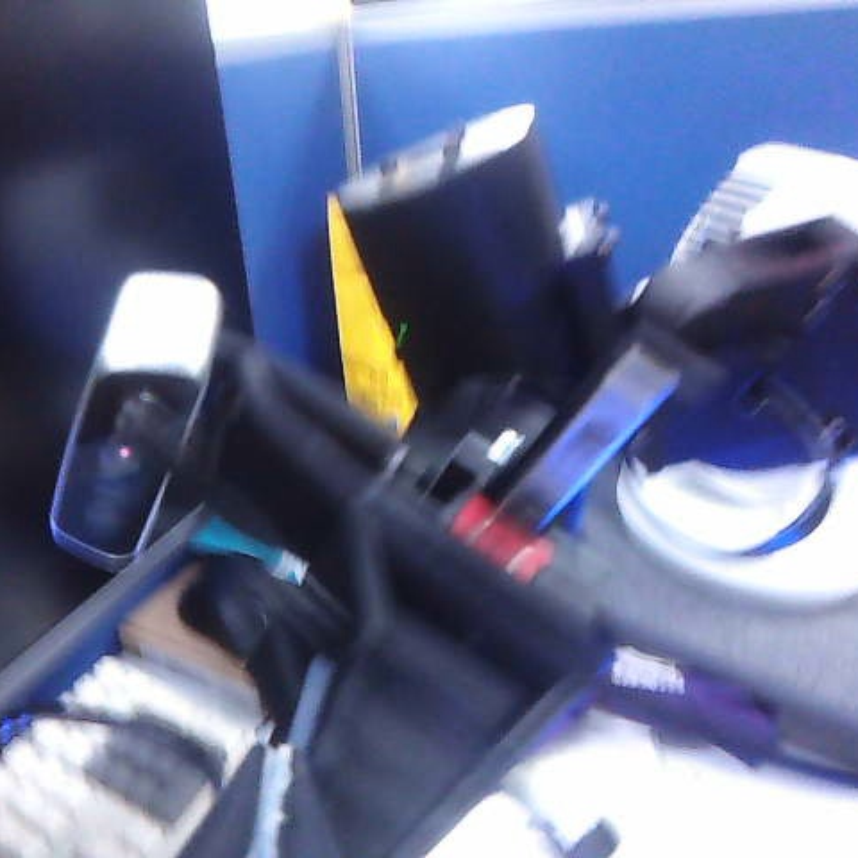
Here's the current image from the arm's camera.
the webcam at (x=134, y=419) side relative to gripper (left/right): left
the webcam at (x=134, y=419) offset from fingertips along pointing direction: 3.7 inches
